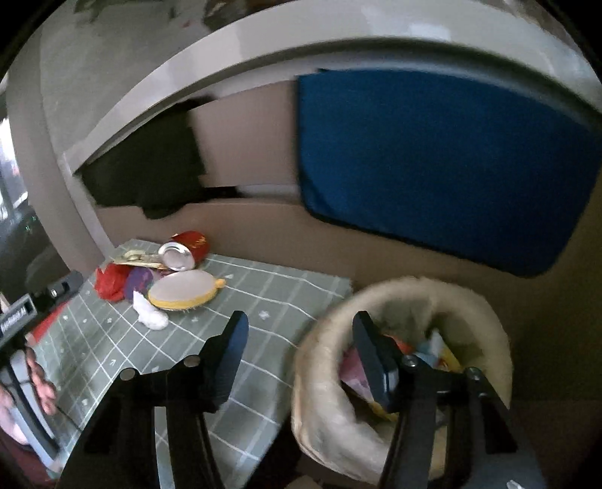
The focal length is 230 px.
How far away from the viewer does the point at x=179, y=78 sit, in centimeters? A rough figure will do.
Approximately 19cm.

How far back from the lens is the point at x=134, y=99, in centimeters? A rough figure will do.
23cm, roughly.

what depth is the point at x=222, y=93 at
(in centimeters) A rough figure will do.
That's 24cm.

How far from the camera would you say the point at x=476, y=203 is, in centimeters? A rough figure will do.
Approximately 18cm.

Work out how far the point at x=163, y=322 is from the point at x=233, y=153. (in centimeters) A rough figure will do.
Roughly 26cm.

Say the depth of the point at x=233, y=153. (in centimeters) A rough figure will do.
Its depth is about 27cm.

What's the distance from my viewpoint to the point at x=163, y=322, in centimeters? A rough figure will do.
Depth: 29cm.

